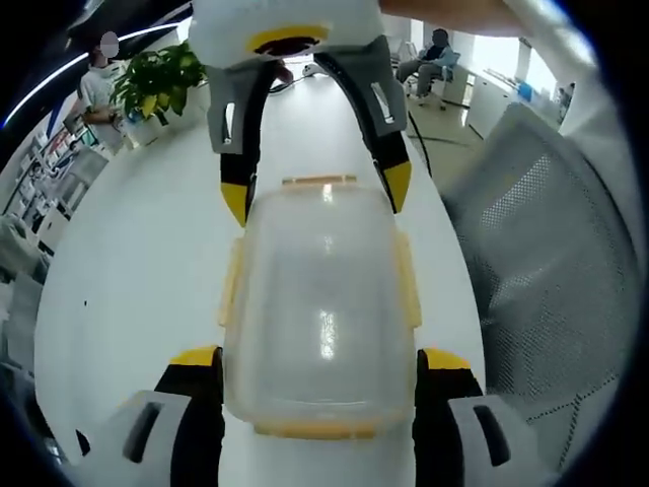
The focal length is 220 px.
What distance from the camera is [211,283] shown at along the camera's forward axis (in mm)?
208

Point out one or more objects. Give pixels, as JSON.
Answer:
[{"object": "clear plastic container", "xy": [322, 304]}, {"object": "white table", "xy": [132, 264]}, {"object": "grey mesh chair", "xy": [548, 264]}, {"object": "potted plant", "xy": [152, 81]}]

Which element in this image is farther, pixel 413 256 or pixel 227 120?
pixel 413 256

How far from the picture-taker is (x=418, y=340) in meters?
0.16

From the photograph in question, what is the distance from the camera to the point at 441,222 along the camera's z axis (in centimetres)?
22.5

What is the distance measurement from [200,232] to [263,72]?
22.0 centimetres

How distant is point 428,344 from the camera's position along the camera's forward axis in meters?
0.16

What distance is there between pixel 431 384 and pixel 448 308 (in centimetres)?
13.1

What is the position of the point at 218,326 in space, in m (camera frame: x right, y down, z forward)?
(-0.101, 0.073, 0.183)

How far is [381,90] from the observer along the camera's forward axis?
91 mm

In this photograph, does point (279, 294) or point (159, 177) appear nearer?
point (279, 294)

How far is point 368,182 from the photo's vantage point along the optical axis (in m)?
0.27

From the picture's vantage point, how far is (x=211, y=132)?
4.16 inches

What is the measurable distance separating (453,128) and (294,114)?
2.33 m

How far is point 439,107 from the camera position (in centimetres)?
211.3

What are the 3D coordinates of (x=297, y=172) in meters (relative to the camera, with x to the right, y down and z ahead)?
(-0.035, -0.110, 0.289)

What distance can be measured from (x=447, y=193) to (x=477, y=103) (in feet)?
8.84

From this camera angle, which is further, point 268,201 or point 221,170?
point 268,201
